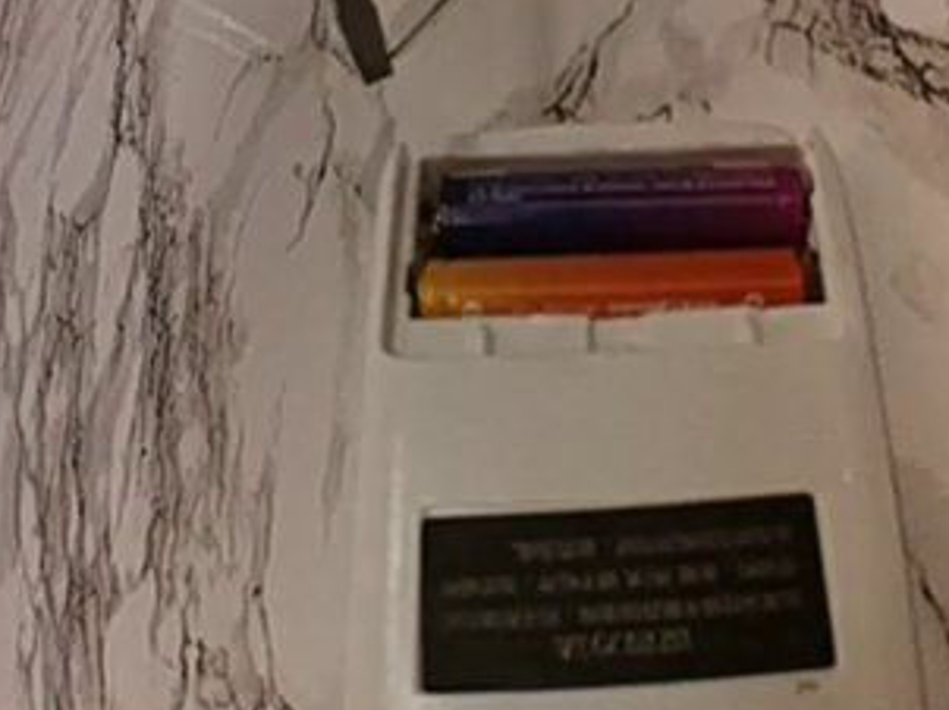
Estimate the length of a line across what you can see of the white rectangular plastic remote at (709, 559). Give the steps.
Real size ≈ 5.1 cm
Opposite edges: (356, 559), (903, 559)
Apparent size = 903 - 356 = 547 px
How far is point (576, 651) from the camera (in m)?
0.09
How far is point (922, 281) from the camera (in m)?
0.12
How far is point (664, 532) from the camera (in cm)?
9.6
